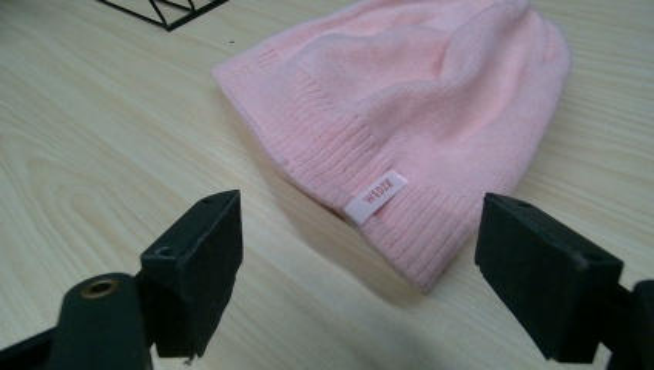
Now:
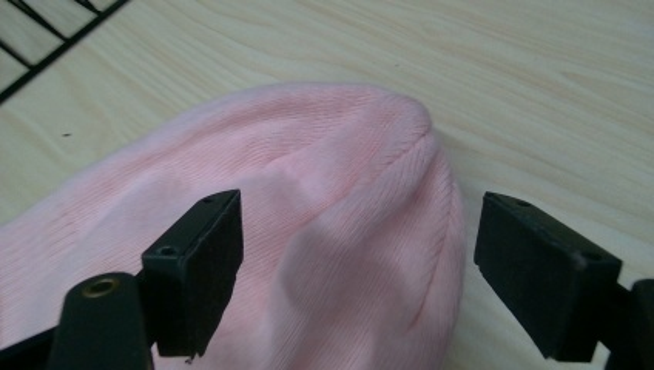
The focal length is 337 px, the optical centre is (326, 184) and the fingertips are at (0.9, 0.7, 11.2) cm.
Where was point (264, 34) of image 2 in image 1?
out of view
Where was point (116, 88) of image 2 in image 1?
[265, 20]
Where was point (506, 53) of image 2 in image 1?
out of view
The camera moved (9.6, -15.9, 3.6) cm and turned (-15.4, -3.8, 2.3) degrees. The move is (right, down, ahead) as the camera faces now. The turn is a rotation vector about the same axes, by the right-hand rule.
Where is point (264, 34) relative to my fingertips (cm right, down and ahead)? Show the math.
Match in image 1: out of view, so can't triangulate
Depth ~ 22.1 cm
Right of the camera = (x - centre x) * depth / focal length = (264 - 326) * 22.1 / 337 = -4.1 cm
Down from the camera = (y - centre y) * depth / focal length = (34 - 184) * 22.1 / 337 = -9.8 cm
Offset = (right, down, depth) - fingertips = (-4.1, -9.8, 22.1) - (0.9, 0.7, 11.2) = (-5.0, -10.5, 10.9) cm
Between the fingers? no
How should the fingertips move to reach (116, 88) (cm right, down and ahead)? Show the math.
Match in image 1: (265, 20)
Lens distortion: small
Without the rotation = (265, 20) rotated by (15.4, 3.8, -2.3) degrees = (269, -107)
Disparity in y = -107 - 88 = -195 px
Pixels from centre = -107 - 184 = -291 px
Depth = (focal length * move down - pixels from centre * move ahead) / disparity = (337 * (-15.9) - (-291) * 3.6) / (-195) = (-5358.3 - (-1047.6)) / (-195) = -4310.7 / (-195) = 22.1 cm
Right of the camera ~ -13.9 cm
Down from the camera ~ -6.4 cm
Offset = (right, down, depth) - fingertips = (-13.9, -6.4, 22.1) - (0.9, 0.7, 11.2) = (-14.8, -7.1, 10.9) cm
Between the fingers? no
